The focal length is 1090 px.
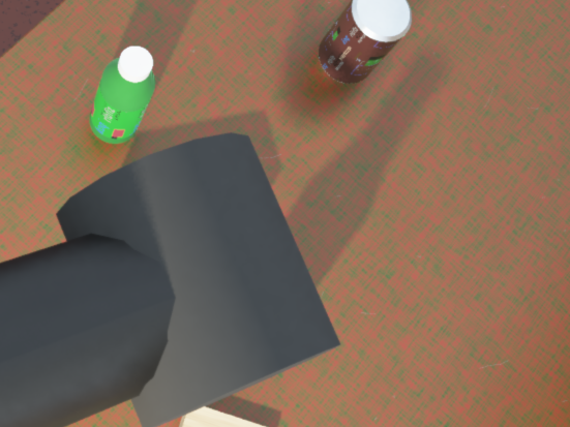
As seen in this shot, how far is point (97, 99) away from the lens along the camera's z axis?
1.066 m

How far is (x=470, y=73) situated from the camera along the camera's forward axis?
127.6 centimetres

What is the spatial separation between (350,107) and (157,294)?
0.783m

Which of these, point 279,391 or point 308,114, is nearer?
point 279,391

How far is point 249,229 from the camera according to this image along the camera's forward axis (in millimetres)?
482

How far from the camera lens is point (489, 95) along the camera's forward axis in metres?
1.276

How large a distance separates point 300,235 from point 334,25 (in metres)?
0.229

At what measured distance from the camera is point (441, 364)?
1.167m

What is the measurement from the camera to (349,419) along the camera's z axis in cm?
112.2

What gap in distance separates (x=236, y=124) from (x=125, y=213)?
0.710m

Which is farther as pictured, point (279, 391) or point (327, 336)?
point (279, 391)

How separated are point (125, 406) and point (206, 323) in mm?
627

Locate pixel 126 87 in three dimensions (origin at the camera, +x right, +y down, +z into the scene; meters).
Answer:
(-0.147, -0.117, 1.013)

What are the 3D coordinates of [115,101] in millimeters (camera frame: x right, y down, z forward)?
(-160, -105, 1030)

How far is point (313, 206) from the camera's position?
1.176 metres

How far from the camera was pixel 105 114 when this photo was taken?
1.068 meters

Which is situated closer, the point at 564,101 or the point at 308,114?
the point at 308,114
